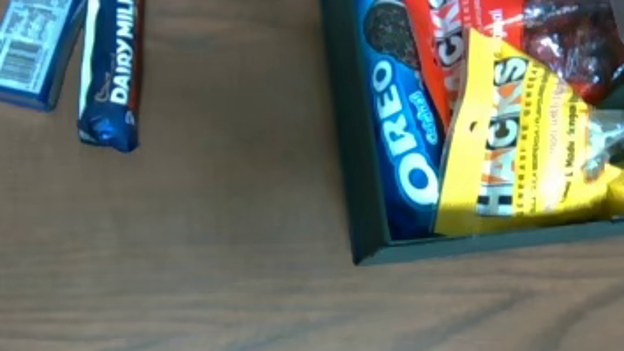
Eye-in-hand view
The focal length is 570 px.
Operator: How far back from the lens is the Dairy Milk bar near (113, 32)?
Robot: I'd estimate 344 mm.
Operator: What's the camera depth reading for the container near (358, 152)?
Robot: I'd say 311 mm.
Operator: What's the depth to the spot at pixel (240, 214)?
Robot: Its depth is about 348 mm.
